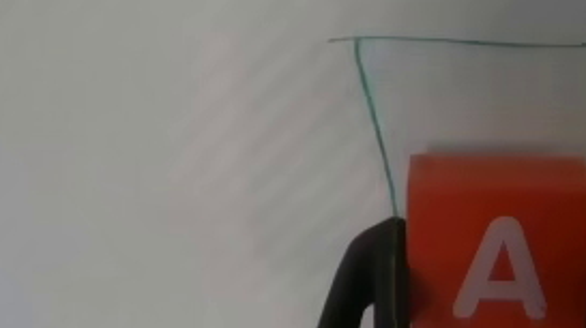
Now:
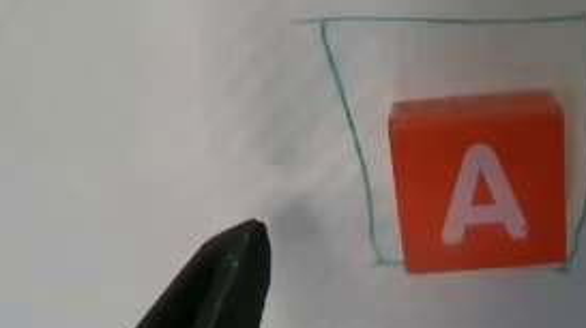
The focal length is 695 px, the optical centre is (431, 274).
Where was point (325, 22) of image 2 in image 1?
[359, 41]
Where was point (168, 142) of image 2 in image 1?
[187, 163]
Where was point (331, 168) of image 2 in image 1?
[357, 194]
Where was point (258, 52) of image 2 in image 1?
[286, 72]
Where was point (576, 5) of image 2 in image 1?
out of view
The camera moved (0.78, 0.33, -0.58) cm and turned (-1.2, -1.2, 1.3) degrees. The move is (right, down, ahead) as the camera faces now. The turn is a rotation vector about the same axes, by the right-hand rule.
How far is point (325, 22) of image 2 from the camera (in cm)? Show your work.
Match in image 1: (359, 41)
Lens distortion: small
With the camera's turn undone = (359, 41) rotated by (1.2, 1.2, -1.3) degrees = (368, 27)
Parallax in x = 368 - 325 = 43 px
Pixels from centre = 368 - 431 = -63 px
Depth = (focal length * move right - pixels from centre * move ahead) / parallax = (695 * 0.78 - (-63) * (-0.58)) / 43 = (542.1 - 36.54) / 43 = 505.56 / 43 = 11.8 cm
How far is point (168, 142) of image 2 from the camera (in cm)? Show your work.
Match in image 1: (187, 163)
Lens distortion: small
With the camera's turn undone = (187, 163) rotated by (1.2, 1.2, -1.3) degrees = (200, 154)
Parallax in x = 200 - 168 = 32 px
Pixels from centre = 200 - 431 = -231 px
Depth = (focal length * move right - pixels from centre * move ahead) / parallax = (695 * 0.78 - (-231) * (-0.58)) / 32 = (542.1 - 133.98) / 32 = 408.12 / 32 = 12.8 cm
